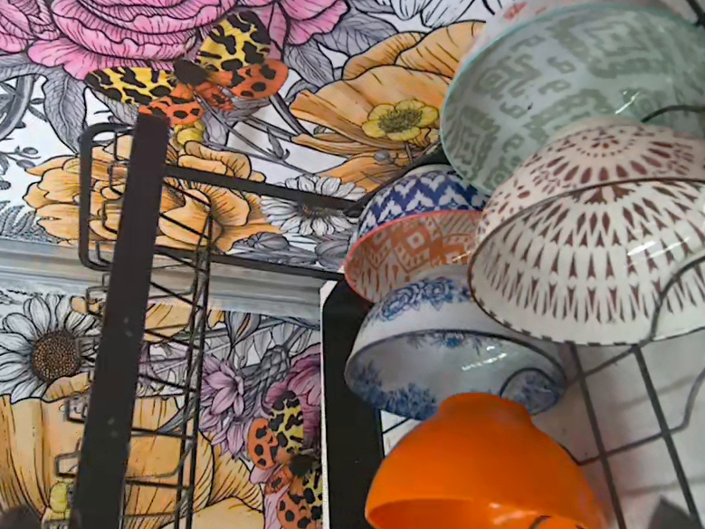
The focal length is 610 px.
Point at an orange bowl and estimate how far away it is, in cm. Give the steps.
Position in the image: (483, 483)
Opposite edges: (386, 457), (600, 503)
Apparent span = √((600 - 386)² + (503 - 457)²) = 219 px
Real span ≈ 9.7 cm
Distance from the camera = focal length × real span / apparent span = 610 × 9.7 / 219 = 27.0 cm
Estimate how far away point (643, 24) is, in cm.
24.6
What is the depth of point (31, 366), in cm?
67.6
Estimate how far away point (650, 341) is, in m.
0.271
